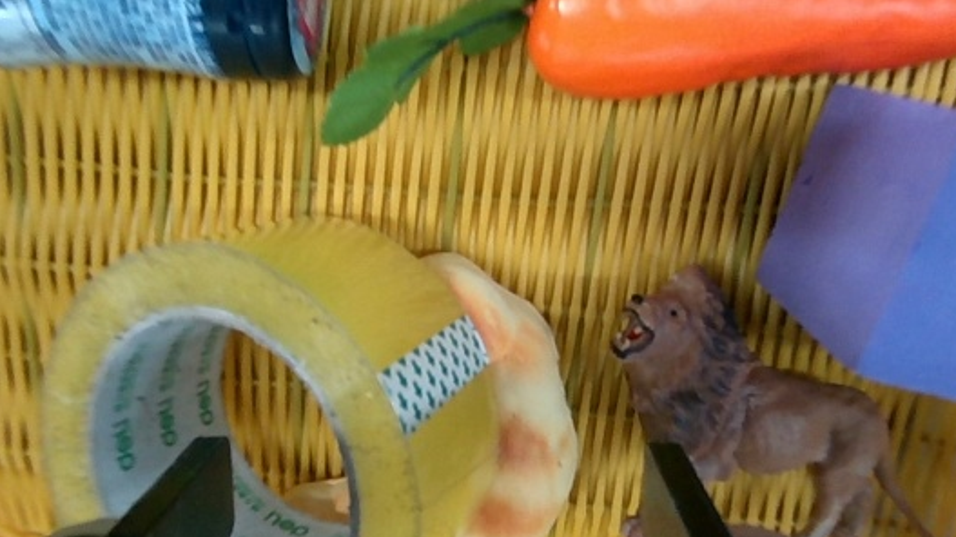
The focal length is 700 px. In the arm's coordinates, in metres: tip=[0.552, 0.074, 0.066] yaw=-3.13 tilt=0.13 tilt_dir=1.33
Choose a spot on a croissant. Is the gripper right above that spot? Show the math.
Croissant: pixel (508, 434)
Going straight down, the gripper lands at: (444, 457)
Gap right in the picture ≈ 0.016 m
Gap up in the picture ≈ -0.013 m (measured parallel to the ground, though from here the point appears above the landing spot)
Picture right, in the arm's axes = (cos(yaw), sin(yaw)) = (cos(-3.13), sin(-3.13)) = (-1.000, -0.012)
Picture up, in the arm's axes = (-sin(yaw), cos(yaw)) = (0.012, -1.000)
Move = gap right × picture right + gap up × picture up = 0.016 × (-1.000, -0.012) + (-0.013) × (0.012, -1.000) = (-0.016, 0.013) m
New position = tip + move = (0.552, 0.074) + (-0.016, 0.013) = (0.536, 0.087) m
Length of the move = √((-0.016)² + 0.013²) = 0.021 m
Lined up (within 0.02 m)? 0.021 ≥ 0.02, so no
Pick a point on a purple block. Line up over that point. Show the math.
Purple block: pixel (936, 258)
Going straight down, the gripper lands at: (444, 457)
Gap right in the picture ≈ 0.110 m
Gap up in the picture ≈ 0.047 m
Picture right, in the arm's axes = (cos(yaw), sin(yaw)) = (cos(-3.13), sin(-3.13)) = (-1.000, -0.012)
Picture up, in the arm's axes = (-sin(yaw), cos(yaw)) = (0.012, -1.000)
Move = gap right × picture right + gap up × picture up = 0.110 × (-1.000, -0.012) + 0.047 × (0.012, -1.000) = (-0.109, -0.048) m
New position = tip + move = (0.552, 0.074) + (-0.109, -0.048) = (0.443, 0.026) m
Length of the move = √((-0.109)² + (-0.048)²) = 0.119 m
Lined up before the move (within 0.02 m)? 0.119 ≥ 0.02, so no
